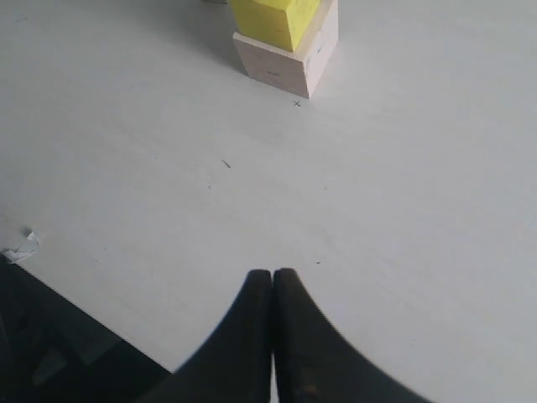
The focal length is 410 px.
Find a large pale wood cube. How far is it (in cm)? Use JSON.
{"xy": [295, 71], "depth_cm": 42.4}
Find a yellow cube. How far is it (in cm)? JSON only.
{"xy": [277, 23], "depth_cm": 36.6}
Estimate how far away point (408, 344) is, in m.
0.391
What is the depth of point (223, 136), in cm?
48.4
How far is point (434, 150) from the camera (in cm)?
43.2
